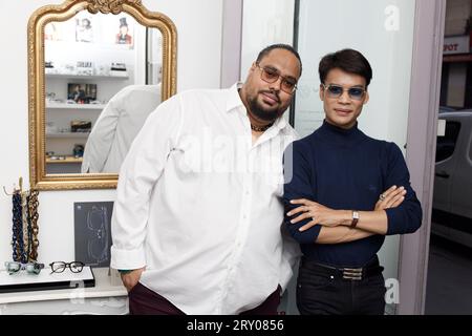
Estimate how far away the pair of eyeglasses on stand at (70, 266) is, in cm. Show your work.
Edge pixels: (49, 265), (85, 265)
Real span ≈ 16.2 cm
Apparent span = 85 − 49 = 36 px
Focal length ≈ 510 px
Distance from the camera = focal length × real span ÷ apparent span = 510 × 16.2 ÷ 36 = 229.5 cm
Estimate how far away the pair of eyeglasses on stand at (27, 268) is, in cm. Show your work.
Edge pixels: (5, 267), (44, 267)
Real span ≈ 16.5 cm
Apparent span = 44 − 5 = 39 px
Distance from the camera = focal length × real span ÷ apparent span = 510 × 16.5 ÷ 39 = 215.8 cm
